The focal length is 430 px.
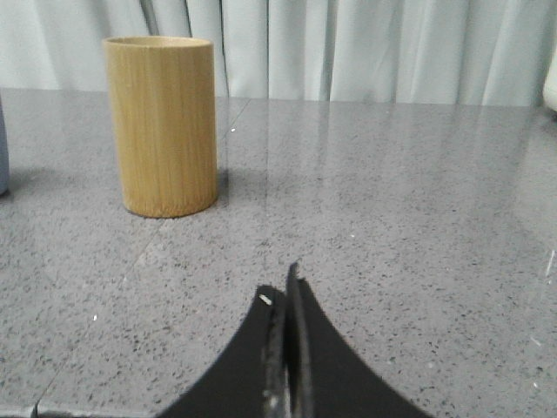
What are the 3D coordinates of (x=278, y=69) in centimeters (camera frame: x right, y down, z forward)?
(0.5, -22.1, 73.4)

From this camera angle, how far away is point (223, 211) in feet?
1.177

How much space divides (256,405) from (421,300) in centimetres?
21.4

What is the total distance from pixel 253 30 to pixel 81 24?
0.293 metres

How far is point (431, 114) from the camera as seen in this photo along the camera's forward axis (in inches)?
26.32

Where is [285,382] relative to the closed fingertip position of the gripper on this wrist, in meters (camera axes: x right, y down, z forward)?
(-0.001, 0.009, -0.021)

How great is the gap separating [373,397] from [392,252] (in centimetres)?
24.9

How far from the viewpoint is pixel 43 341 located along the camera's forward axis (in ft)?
0.730

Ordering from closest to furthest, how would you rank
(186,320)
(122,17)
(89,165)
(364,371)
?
(364,371) → (186,320) → (89,165) → (122,17)

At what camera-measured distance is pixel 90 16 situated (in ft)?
2.373

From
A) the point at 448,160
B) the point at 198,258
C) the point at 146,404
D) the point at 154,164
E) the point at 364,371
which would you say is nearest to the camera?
the point at 364,371

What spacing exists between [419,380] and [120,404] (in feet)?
0.447

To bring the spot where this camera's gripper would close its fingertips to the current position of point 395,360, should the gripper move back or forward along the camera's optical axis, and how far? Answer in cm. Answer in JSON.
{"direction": "forward", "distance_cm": 9.7}

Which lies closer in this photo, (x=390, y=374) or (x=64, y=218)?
(x=390, y=374)

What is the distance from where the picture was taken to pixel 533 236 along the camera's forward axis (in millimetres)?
327

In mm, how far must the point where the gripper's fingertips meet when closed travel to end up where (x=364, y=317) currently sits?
138

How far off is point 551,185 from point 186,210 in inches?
13.66

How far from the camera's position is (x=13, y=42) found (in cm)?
75.8

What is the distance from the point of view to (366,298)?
257 millimetres

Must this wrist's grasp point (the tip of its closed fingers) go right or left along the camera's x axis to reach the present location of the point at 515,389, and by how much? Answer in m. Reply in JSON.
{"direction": "right", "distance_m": 0.107}

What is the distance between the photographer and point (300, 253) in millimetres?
300

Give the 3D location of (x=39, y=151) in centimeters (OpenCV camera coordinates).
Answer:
(-26.7, -5.4, 49.0)

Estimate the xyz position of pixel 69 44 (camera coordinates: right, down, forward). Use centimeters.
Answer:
(-35.8, -26.7, 74.9)

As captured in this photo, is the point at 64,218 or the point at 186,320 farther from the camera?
the point at 64,218

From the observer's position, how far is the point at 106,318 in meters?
0.239

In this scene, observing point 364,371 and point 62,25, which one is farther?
point 62,25

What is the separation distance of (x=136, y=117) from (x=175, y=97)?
32mm
